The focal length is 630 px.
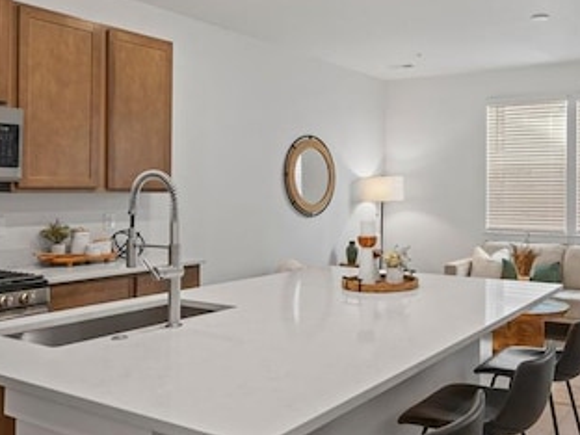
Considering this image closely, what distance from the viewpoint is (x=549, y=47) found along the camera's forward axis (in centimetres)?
534

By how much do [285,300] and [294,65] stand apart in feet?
12.7

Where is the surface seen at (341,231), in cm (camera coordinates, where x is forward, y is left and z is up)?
(673, -57, -14)

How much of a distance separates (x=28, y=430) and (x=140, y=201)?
3.08 meters

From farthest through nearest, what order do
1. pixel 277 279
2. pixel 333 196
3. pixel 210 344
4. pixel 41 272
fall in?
pixel 333 196 → pixel 41 272 → pixel 277 279 → pixel 210 344

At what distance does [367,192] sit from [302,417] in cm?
568

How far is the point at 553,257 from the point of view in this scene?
5889 mm

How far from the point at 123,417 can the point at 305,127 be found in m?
5.03

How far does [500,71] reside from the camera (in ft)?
21.3

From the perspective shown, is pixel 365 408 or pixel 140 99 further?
pixel 140 99

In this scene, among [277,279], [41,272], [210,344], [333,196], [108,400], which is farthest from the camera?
[333,196]

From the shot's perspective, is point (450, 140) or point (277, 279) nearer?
point (277, 279)

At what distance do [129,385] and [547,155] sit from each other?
18.6 feet

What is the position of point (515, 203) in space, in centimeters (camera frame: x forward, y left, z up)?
(648, -244, 15)

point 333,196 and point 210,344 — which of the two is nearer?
point 210,344

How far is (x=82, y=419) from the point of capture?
60.5 inches

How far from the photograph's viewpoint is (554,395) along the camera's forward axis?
406 centimetres

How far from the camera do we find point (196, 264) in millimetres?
4539

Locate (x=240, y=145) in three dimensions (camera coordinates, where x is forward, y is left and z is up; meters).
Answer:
(5.53, 0.39, 0.62)

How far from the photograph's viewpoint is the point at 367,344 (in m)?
1.86

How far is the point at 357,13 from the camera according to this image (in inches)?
183

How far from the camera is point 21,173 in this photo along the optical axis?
12.4ft

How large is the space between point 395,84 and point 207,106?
2.94m
